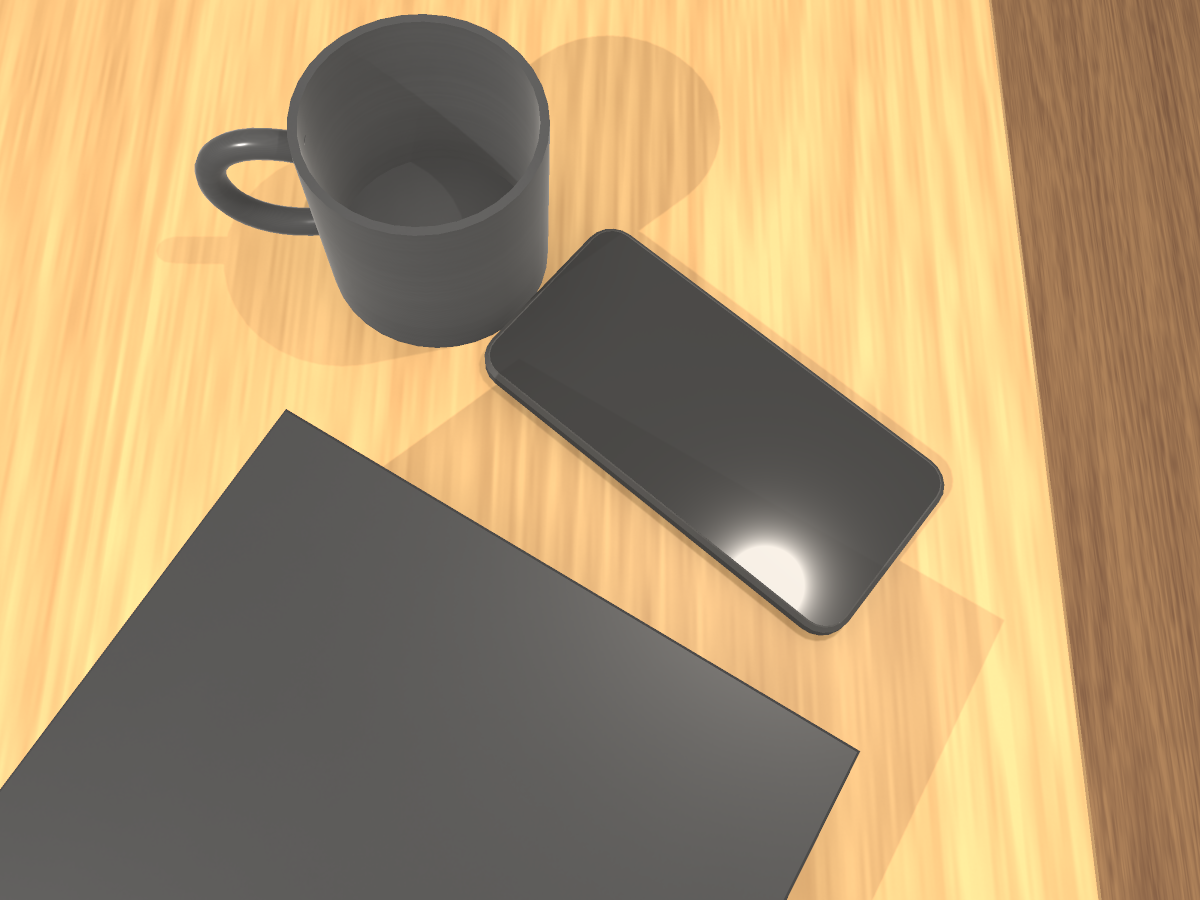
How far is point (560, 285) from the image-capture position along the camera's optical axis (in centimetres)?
41.7

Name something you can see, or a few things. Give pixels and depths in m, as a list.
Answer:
- mug (411, 162): 0.436 m

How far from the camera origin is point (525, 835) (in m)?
0.28

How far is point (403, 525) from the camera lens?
0.996 ft

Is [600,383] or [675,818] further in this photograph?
[600,383]

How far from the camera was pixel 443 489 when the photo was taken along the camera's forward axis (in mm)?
398

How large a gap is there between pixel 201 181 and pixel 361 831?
0.22 meters

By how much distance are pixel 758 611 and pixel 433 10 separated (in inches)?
10.81

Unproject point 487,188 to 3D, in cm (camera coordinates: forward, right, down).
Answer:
(43.4, -4.3, -9.9)

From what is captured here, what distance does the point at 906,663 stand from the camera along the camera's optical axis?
1.265ft

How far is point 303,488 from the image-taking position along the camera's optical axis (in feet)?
1.00

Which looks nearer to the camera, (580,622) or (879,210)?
(580,622)

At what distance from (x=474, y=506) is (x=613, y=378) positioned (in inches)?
2.63

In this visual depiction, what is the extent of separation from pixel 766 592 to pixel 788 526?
0.96 inches

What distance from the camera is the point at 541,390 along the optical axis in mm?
403

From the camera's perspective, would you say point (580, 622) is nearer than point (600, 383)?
Yes

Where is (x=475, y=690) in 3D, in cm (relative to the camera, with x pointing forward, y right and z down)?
(29.0, -3.2, 6.1)

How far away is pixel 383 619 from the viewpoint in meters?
0.29
